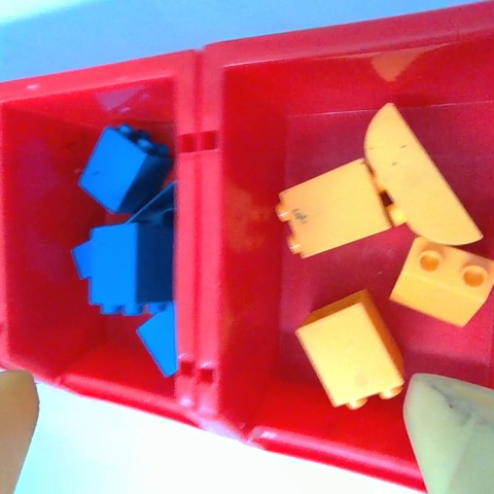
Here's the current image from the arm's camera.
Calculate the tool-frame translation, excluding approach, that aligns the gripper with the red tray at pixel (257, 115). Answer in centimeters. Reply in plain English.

The sideways and vertical offset from the gripper's axis to the red tray at pixel (257, 115) is 1.5 cm to the right and 4.5 cm up.

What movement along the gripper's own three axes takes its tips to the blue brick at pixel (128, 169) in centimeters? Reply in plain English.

To land the fingertips on the blue brick at pixel (128, 169), translate the gripper 5.0 cm to the left, 1.2 cm up and 14.4 cm forward.

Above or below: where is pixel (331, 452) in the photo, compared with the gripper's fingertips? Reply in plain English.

In the photo, pixel (331, 452) is below the gripper's fingertips.

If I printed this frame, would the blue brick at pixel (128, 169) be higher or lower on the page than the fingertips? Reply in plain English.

The blue brick at pixel (128, 169) is higher in the frame.

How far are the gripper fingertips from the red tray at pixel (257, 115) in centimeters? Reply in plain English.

Right now, the red tray at pixel (257, 115) is 11.9 cm from the gripper tips.

